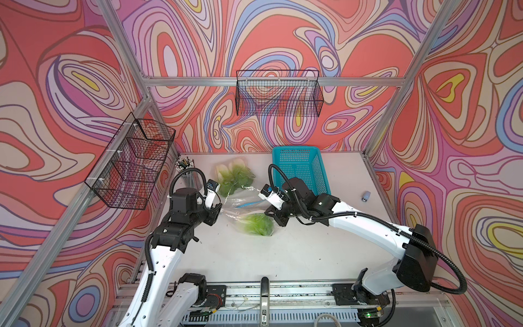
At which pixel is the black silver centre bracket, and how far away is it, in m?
(264, 293), 0.715 m
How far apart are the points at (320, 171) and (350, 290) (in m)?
0.525
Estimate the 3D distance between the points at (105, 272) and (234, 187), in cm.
57.1
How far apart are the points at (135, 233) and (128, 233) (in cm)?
4.7
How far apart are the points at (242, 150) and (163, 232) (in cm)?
82.4
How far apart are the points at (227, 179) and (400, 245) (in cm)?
74.4
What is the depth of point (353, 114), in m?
1.077
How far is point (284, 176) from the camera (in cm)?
56.6
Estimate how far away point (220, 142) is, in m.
1.207
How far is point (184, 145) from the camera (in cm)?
121.9
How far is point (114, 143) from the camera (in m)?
0.736
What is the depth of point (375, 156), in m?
1.194
